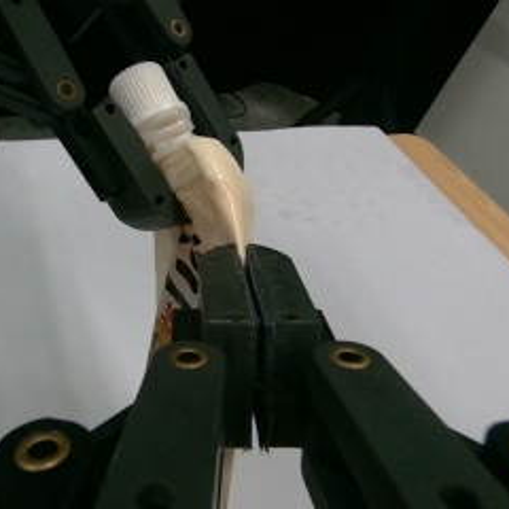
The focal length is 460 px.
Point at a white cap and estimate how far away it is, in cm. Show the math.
Position in the image: (141, 90)
Edges: (123, 112), (168, 84)
Span in pixels = √((168 − 123)² + (112 − 84)²) = 53 px
Actual span ≈ 1.5 cm
Depth = focal length × actual span / span in pixels = 460 × 1.5 / 53 = 13.0 cm
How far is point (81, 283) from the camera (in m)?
0.306
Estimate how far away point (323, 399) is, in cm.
6.6
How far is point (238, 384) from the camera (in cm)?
7.8
